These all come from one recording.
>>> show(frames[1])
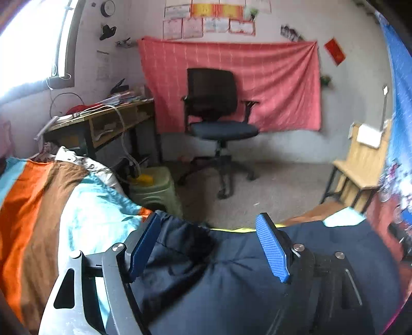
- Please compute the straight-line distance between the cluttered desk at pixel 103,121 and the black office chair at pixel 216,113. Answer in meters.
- 0.9 m.
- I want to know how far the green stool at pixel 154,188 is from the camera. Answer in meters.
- 0.7 m.
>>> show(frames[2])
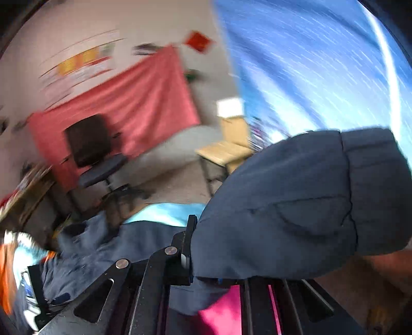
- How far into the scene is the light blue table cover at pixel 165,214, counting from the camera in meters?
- 0.5 m.
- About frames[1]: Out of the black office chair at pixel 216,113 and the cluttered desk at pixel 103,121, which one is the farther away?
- The black office chair.
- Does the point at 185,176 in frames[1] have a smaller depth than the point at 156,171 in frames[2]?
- Yes.
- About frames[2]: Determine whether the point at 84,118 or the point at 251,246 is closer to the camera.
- The point at 251,246.
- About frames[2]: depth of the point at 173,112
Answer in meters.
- 1.6 m.
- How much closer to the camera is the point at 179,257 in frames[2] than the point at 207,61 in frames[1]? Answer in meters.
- 1.1 m.
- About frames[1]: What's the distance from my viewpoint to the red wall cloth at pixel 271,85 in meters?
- 1.3 m.
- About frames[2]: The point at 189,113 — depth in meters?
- 1.7 m.
